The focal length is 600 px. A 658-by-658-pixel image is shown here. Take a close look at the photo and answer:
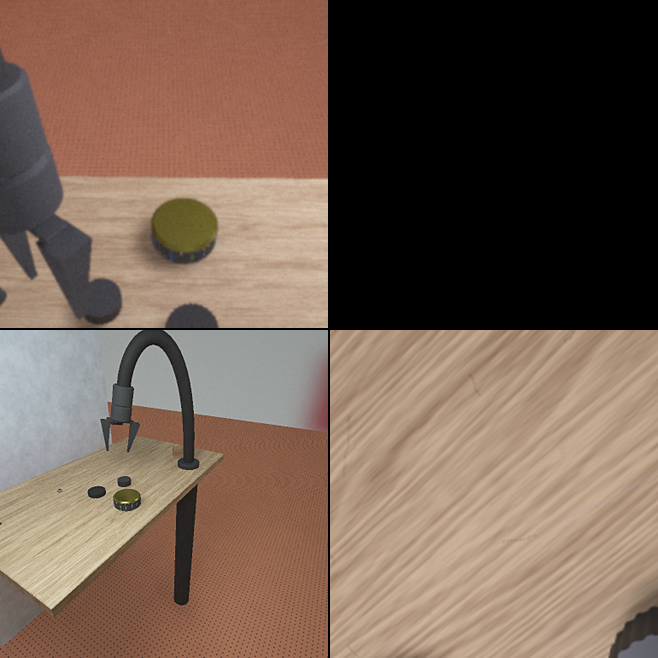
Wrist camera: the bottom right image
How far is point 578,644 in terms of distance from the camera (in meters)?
0.204

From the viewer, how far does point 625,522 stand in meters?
0.188

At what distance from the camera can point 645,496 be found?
0.184 meters

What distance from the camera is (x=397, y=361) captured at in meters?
0.197
